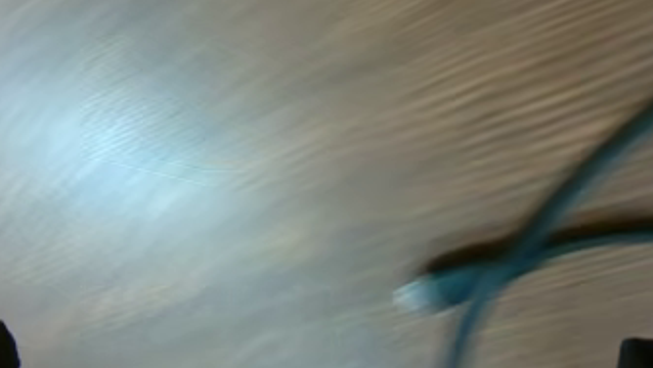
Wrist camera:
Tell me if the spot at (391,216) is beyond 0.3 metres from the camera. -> No.
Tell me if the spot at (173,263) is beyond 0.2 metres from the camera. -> Yes.
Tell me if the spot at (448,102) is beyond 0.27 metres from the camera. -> No.
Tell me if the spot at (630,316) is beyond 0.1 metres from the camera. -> Yes.
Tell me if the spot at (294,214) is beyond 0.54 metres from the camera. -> No.
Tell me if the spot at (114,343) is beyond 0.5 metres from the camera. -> No.
